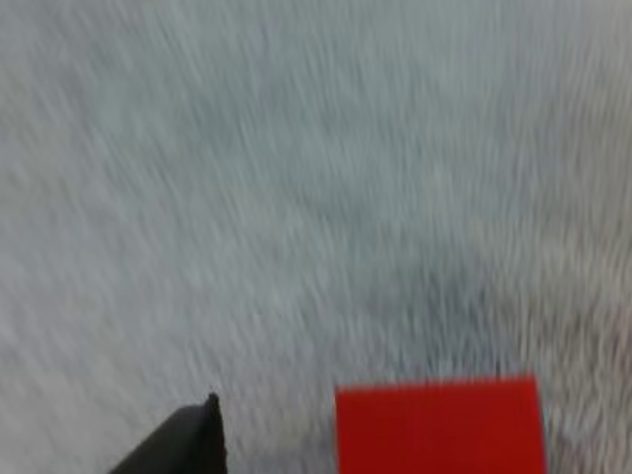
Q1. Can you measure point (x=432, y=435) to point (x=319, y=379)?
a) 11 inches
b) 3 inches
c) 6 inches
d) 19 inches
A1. b

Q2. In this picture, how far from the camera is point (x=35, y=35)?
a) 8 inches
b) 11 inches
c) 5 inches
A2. b

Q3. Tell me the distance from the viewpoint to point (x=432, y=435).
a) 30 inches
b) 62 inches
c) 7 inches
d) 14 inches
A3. c

